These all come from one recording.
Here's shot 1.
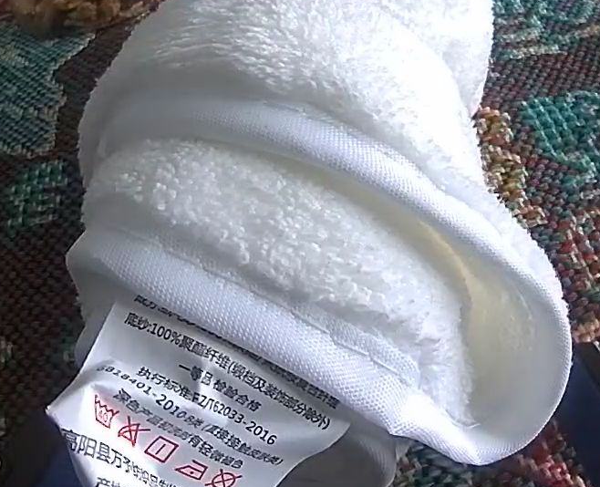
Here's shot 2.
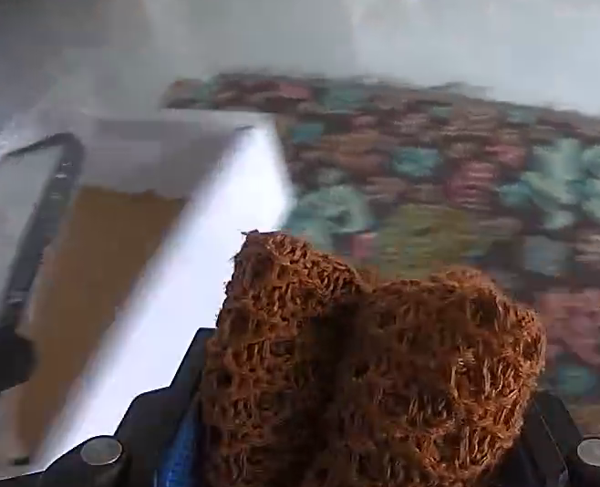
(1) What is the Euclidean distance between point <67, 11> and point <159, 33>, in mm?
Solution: As the crow flies, point <67, 11> to point <159, 33> is 941 millimeters.
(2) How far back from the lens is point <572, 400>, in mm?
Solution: Looking through the camera, point <572, 400> is about 335 millimeters away.
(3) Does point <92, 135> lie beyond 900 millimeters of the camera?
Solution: nope
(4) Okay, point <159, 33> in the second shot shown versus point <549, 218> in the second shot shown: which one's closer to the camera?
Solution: Between point <159, 33> in the second shot shown and point <549, 218> in the second shot shown, the one that comes first in depth is point <549, 218> in the second shot shown.
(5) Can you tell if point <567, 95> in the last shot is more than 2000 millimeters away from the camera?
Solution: nope
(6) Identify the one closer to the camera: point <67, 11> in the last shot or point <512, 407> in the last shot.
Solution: Of the two, point <67, 11> in the last shot and point <512, 407> in the last shot, the one nearest the camera is point <512, 407> in the last shot.
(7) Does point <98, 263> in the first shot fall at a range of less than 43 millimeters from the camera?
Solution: nope
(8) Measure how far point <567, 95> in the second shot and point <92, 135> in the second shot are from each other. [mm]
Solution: Point <92, 135> in the second shot lies at a distance from point <567, 95> in the second shot of about 1306 millimeters.
